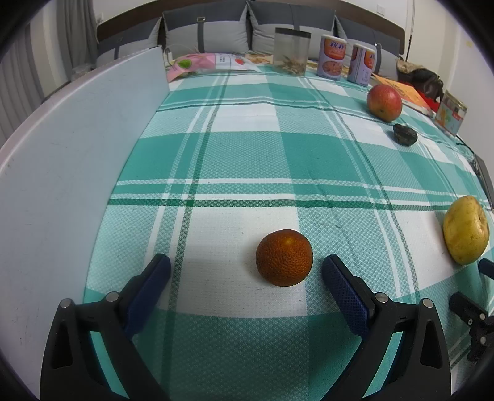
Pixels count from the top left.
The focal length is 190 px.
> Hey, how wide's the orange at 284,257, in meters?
Just about 0.030 m.
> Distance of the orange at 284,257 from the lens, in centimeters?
Somewhere near 8.9 cm.
